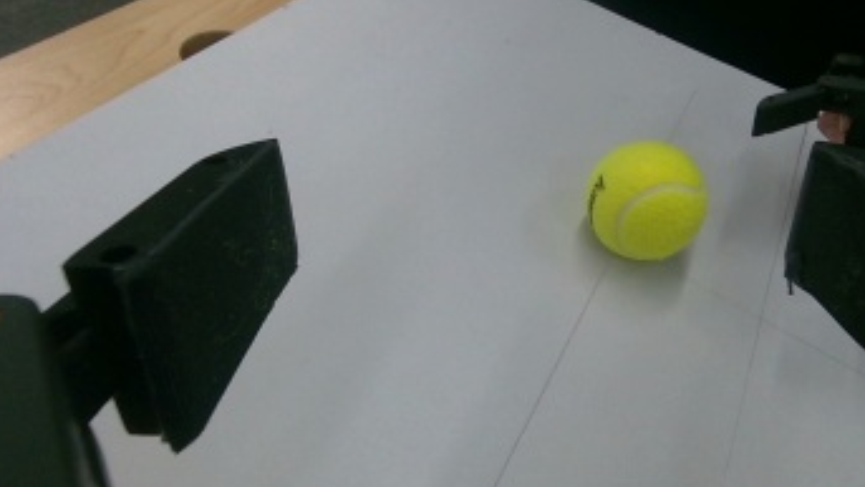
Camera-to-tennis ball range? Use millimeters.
283
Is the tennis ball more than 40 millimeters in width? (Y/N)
Y
